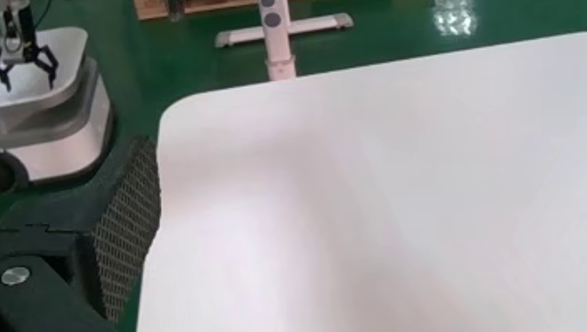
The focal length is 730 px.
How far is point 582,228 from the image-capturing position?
2.101 ft

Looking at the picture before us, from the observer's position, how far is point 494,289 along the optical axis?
594 mm

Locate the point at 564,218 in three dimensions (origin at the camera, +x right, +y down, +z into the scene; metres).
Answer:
(0.249, 0.048, 0.653)

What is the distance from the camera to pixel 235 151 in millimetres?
779

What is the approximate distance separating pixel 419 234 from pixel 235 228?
0.556 feet

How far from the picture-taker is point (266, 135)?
0.80 meters

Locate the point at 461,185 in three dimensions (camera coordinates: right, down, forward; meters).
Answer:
(0.165, 0.018, 0.704)

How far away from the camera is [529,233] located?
64.2cm

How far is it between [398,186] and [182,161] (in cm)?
22.8

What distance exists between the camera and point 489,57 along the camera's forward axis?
0.90 meters

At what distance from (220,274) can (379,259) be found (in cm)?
13.8

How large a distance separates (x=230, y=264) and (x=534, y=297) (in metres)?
0.26

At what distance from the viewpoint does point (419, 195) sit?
69.7cm

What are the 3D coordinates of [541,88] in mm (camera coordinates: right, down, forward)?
(293, -91, 832)

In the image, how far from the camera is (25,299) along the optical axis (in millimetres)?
98

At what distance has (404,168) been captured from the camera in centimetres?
73.4
